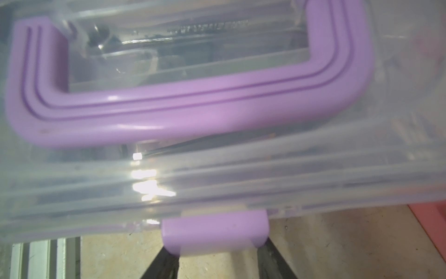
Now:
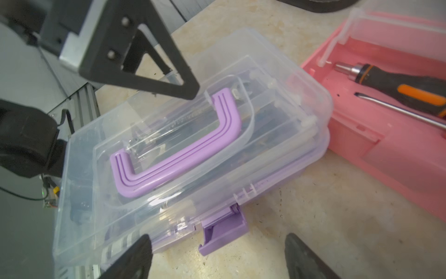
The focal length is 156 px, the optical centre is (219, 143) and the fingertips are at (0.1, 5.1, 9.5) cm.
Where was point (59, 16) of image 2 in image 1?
out of view
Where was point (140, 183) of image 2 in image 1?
[73, 119]
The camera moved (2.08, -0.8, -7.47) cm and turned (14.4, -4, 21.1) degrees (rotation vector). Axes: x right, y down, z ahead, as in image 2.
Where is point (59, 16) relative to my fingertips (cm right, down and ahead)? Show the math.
Match in image 1: out of view, so can't triangulate
Estimated depth ≈ 8.9 cm
Right of the camera ≈ -9.1 cm
Down from the camera ≈ -6.8 cm
Offset = (right, down, depth) - fingertips = (-9.1, -6.8, 8.9) - (0.1, 5.1, 9.5) = (-9.2, -11.9, -0.6) cm
If I closed now, would that point be between the fingertips? no
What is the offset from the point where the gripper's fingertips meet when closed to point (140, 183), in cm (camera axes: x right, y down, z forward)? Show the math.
Match in image 1: (73, 119)
Lens distortion: small
With the camera's turn undone = (73, 119) rotated by (-14.4, 4, -21.1) degrees = (96, 209)
Shift in x = 96 - 140 = -44 px
Pixels from centre = 96 - 219 = -123 px
Depth = (focal length · move right - pixels from centre · move ahead) / shift = (156 · 2.08 - (-123) · (-7.47)) / (-44) = (324.48 - 918.81) / (-44) = -594.33 / (-44) = 13.5 cm
Right of the camera ≈ -6.9 cm
Down from the camera ≈ 3.2 cm
Offset = (right, down, depth) - fingertips = (-6.9, 3.2, 13.5) - (0.1, 5.1, 9.5) = (-7.0, -1.9, 4.0) cm
If I closed now, would that point be between the fingertips? no
